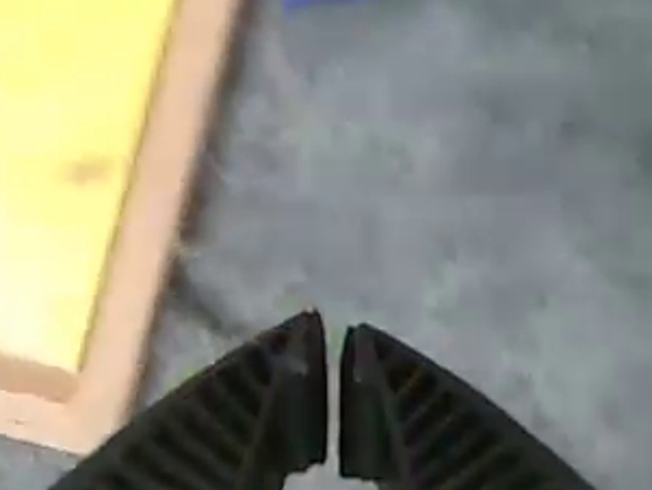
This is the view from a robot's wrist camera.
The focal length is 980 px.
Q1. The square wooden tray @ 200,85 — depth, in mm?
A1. approx. 171 millimetres

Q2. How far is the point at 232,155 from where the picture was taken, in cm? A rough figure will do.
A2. approx. 18 centimetres

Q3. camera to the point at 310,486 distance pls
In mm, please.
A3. approx. 195 millimetres

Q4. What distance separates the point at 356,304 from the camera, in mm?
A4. approx. 187 millimetres

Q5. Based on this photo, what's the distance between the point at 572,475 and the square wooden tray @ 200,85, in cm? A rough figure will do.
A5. approx. 10 centimetres

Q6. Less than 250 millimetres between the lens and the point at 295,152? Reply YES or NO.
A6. YES

